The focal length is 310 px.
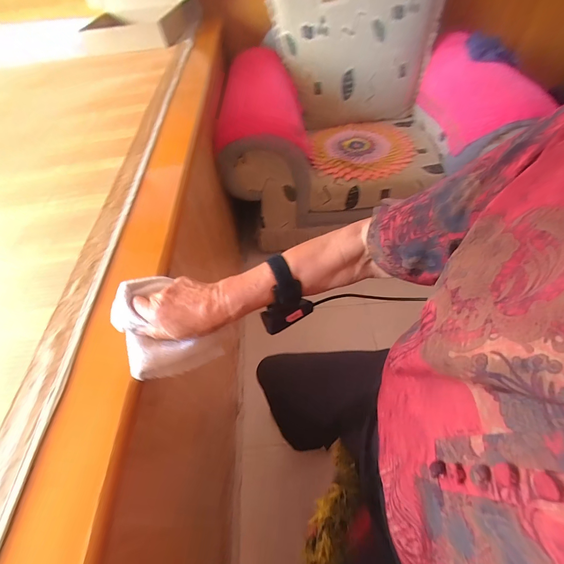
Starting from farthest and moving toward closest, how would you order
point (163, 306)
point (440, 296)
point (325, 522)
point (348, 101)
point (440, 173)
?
1. point (348, 101)
2. point (440, 173)
3. point (325, 522)
4. point (163, 306)
5. point (440, 296)

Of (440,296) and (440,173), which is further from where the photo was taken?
(440,173)

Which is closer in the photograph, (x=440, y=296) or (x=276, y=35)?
(x=440, y=296)

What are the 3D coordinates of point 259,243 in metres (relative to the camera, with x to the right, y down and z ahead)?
(-0.095, -0.162, 1.293)

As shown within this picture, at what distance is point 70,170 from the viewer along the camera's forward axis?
62.8cm

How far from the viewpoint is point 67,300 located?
0.428m

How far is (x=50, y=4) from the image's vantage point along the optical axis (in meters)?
1.215

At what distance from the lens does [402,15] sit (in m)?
1.021

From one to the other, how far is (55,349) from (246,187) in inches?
32.74

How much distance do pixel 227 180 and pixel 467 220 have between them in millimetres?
940

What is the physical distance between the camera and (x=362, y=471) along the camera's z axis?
1.519ft

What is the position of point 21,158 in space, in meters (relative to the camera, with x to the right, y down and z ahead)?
(-0.596, -0.282, 0.711)

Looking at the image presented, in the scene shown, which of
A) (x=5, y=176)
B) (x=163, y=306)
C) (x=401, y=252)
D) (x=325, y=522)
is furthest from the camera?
(x=5, y=176)

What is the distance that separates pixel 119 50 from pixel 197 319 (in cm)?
109.3

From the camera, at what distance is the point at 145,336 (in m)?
0.384

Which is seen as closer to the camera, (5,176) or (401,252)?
(401,252)

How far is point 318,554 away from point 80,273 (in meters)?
0.543

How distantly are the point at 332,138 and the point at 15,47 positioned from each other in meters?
1.203

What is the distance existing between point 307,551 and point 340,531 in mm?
64

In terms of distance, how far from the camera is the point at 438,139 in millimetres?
1089

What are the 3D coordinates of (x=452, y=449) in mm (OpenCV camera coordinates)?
(120, 118, 219)

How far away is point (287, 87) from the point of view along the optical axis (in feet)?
3.789

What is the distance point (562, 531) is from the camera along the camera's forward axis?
0.462 feet
